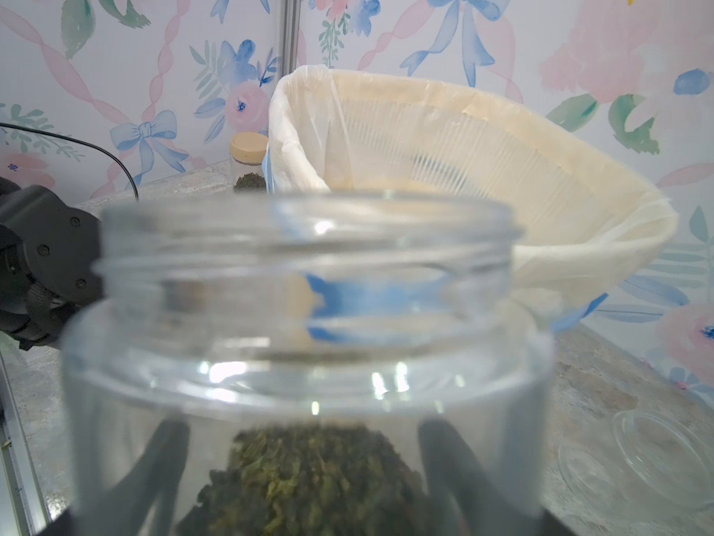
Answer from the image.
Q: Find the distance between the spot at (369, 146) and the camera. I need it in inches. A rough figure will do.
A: Somewhere near 14 inches.
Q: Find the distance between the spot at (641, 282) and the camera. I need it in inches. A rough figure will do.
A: Somewhere near 22 inches.
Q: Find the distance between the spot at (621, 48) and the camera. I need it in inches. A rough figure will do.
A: Somewhere near 18 inches.
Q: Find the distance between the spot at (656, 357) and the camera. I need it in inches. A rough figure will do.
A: Somewhere near 23 inches.
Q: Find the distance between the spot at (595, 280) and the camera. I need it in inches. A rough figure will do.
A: Somewhere near 7 inches.
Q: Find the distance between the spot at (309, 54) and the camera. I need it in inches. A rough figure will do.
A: Somewhere near 30 inches.
